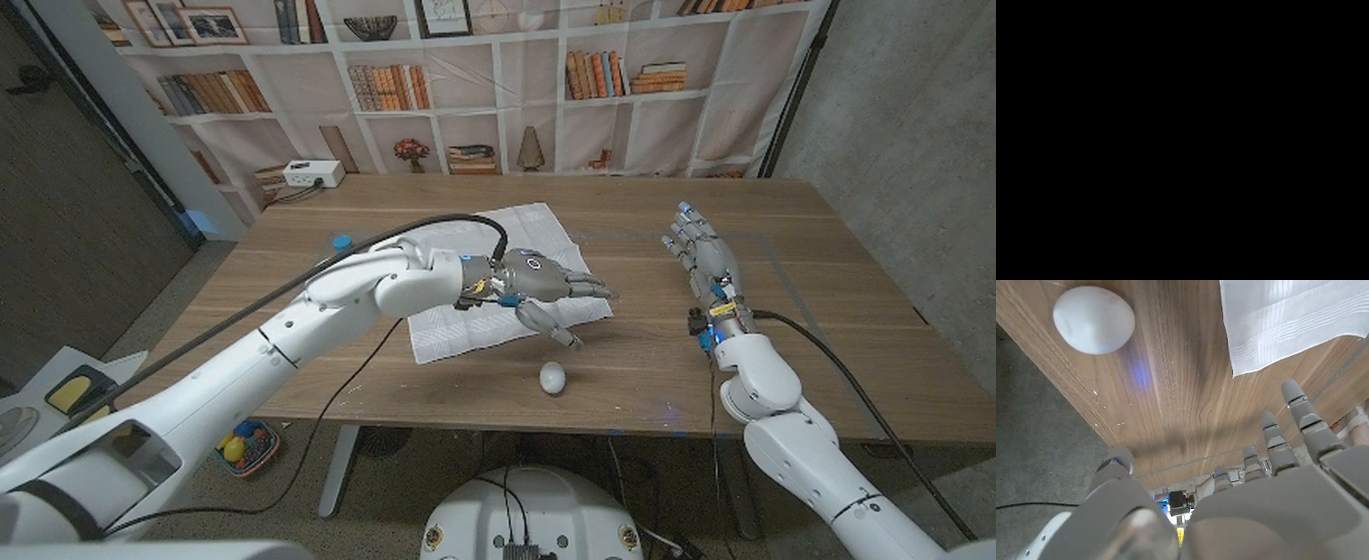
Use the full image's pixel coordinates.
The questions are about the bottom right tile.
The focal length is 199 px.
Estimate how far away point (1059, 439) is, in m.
0.842
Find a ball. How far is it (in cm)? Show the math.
Pixel: (1093, 317)
Edges: (1074, 348), (1111, 292)
Span in the image = sqrt((1111 - 1074)^2 + (348 - 292)^2) = 67 px
Actual span ≈ 4.9 cm
Depth = focal length * actual span / span in the image = 199 * 4.9 / 67 = 14.6 cm
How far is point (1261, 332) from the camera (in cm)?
24.7
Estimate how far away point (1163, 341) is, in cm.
21.9
